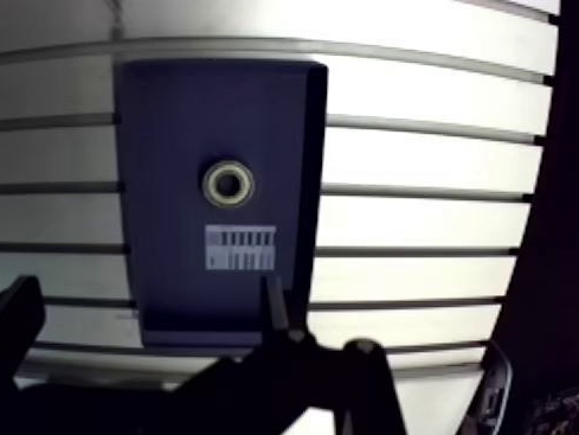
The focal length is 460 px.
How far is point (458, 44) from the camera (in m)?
0.270
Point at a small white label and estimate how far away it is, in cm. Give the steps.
Pixel: (240, 244)
Edges: (206, 247), (274, 247)
Span in pixels = 274 - 206 = 68 px
Physical span ≈ 4.9 cm
Distance = focal length × physical span / span in pixels = 460 × 4.9 / 68 = 33.1 cm
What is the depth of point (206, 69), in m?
0.279
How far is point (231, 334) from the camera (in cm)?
34.3
